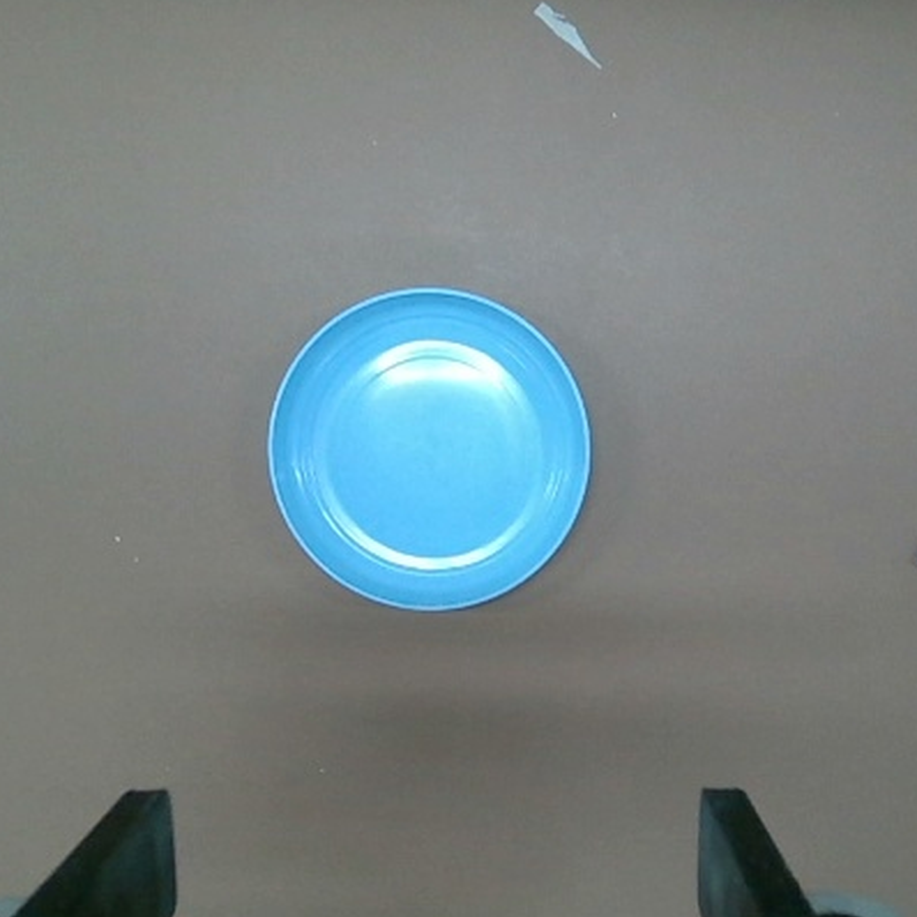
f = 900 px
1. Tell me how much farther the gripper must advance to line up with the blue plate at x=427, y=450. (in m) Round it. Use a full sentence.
Ignoring sideways offset, the blue plate at x=427, y=450 is ahead of the fingertips along the gripper's axis by 0.41 m.
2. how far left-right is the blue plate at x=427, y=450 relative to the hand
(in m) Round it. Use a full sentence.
Measured sideways from the fingers, the position of the blue plate at x=427, y=450 is 0.03 m to the left.
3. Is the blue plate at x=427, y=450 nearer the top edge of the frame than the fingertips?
Yes.
